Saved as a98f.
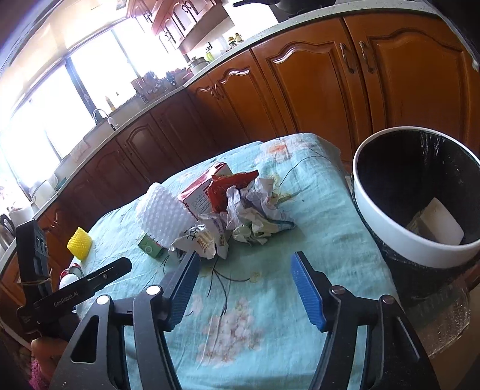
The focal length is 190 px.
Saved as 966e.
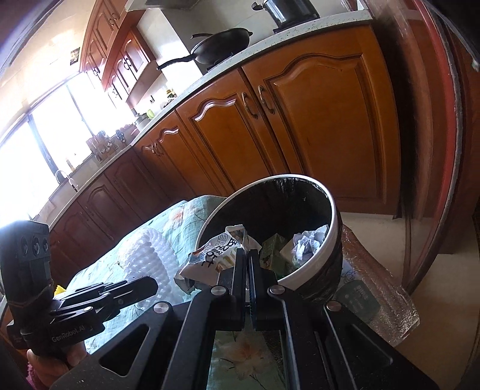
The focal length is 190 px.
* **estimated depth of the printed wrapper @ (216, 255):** 0.4 ft
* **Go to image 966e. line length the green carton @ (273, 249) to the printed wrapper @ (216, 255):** 0.7 ft
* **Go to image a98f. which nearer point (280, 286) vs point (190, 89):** point (280, 286)
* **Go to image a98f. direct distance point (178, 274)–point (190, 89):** 5.2 ft
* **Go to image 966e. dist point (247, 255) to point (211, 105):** 2.4 ft
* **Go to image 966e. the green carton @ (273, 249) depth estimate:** 1.1 ft
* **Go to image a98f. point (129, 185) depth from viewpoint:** 4.4 ft
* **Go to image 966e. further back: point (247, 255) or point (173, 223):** point (173, 223)
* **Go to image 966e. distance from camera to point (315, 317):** 0.2 ft
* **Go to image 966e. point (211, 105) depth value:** 2.3 ft
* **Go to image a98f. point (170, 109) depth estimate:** 4.3 ft
